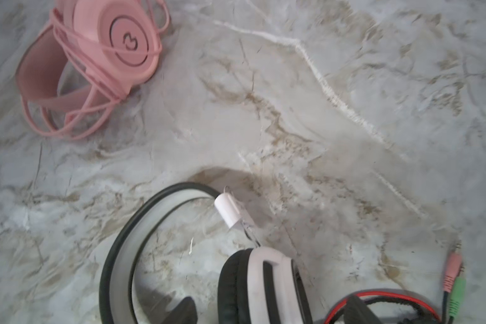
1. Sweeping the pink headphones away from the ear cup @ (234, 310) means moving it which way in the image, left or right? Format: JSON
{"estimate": "left"}
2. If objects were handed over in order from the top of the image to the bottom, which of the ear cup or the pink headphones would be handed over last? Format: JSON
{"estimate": "the ear cup"}
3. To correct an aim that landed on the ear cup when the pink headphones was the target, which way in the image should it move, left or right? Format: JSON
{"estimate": "left"}
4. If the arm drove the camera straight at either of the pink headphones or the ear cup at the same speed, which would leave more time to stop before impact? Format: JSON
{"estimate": "the pink headphones"}
